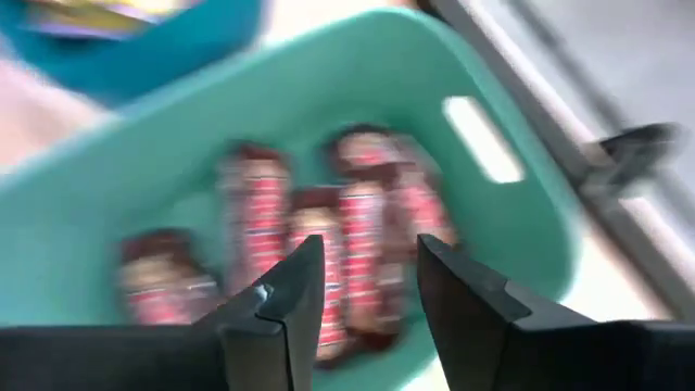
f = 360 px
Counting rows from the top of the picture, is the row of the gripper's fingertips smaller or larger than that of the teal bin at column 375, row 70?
The row number is larger for the gripper's fingertips.
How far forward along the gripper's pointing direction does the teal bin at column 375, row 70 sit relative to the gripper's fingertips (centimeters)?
Approximately 9 cm.
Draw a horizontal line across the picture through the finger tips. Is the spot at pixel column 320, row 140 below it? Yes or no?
No.
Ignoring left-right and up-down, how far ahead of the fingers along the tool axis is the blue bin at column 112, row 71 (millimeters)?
Estimated 66 mm.
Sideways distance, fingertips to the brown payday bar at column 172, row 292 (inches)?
Roughly 4 in left.
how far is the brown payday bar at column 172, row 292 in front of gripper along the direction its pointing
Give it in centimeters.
Approx. 4 cm.
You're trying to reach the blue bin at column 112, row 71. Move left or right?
Going by the photo, left.
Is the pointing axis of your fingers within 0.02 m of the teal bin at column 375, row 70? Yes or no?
no
